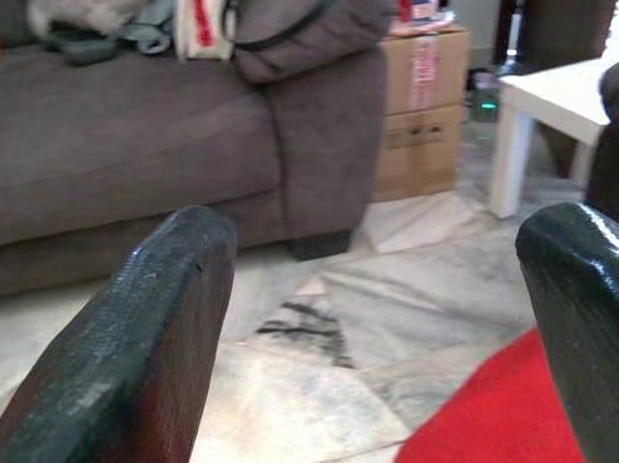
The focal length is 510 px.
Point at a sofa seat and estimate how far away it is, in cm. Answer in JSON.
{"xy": [53, 147], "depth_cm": 83.3}
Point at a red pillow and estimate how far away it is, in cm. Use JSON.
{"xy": [486, 422], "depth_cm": 50.4}
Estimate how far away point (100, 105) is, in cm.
84.9
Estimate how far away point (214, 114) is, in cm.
86.0
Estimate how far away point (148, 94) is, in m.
0.860
